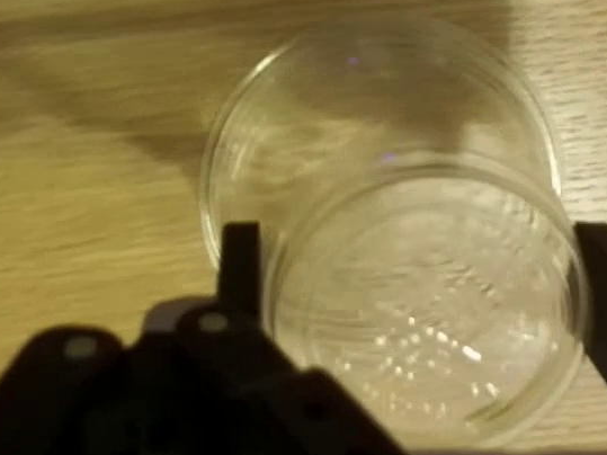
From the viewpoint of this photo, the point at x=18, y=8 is 199 millimetres away.
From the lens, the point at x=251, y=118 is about 212 millimetres away.
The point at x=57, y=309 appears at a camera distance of 229 millimetres.
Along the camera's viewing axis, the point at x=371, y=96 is 210 millimetres out.
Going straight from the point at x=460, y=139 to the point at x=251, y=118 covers 53 millimetres.
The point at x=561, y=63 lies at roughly 213 millimetres from the camera.
